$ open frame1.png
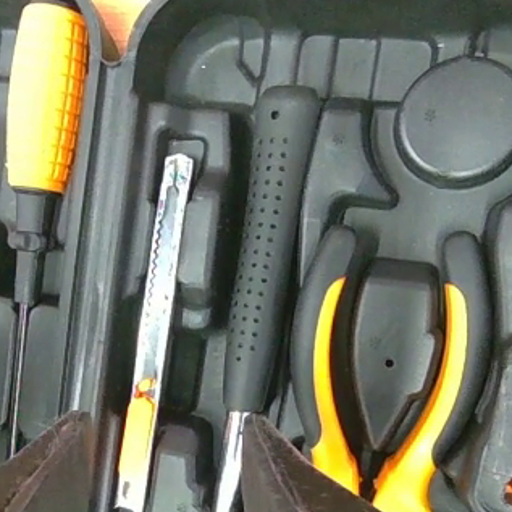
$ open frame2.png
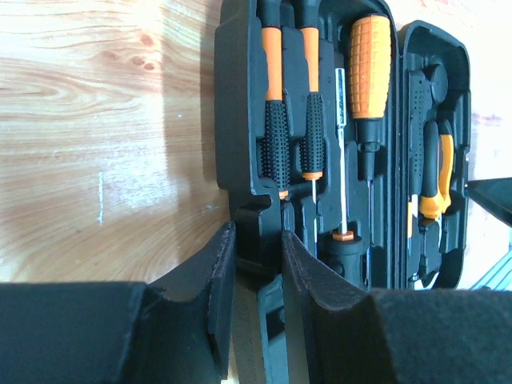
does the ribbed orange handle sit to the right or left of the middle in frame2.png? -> right
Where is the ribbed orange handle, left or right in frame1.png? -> left
